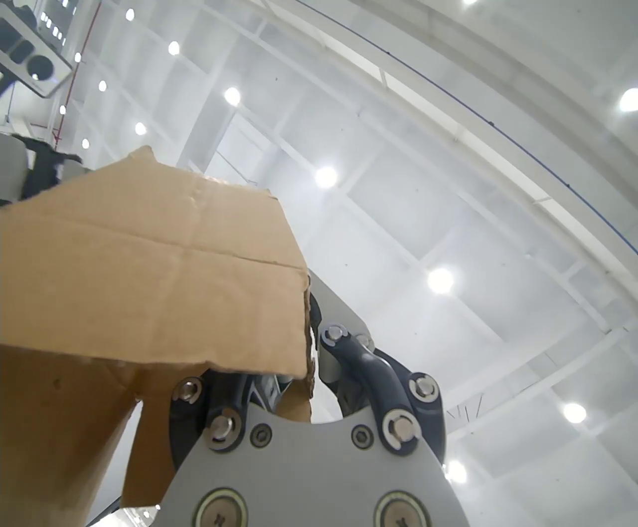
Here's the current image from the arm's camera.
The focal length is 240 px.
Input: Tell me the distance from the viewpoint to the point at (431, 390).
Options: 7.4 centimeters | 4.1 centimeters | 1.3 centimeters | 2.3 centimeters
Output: 7.4 centimeters
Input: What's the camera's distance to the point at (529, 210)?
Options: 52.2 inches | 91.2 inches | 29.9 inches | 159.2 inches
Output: 159.2 inches
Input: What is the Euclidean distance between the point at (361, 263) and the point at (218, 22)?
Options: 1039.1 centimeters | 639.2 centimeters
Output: 639.2 centimeters
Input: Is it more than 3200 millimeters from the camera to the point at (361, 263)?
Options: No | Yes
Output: Yes
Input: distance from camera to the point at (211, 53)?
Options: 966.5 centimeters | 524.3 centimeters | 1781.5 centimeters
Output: 524.3 centimeters
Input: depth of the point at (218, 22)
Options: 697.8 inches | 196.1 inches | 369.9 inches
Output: 196.1 inches
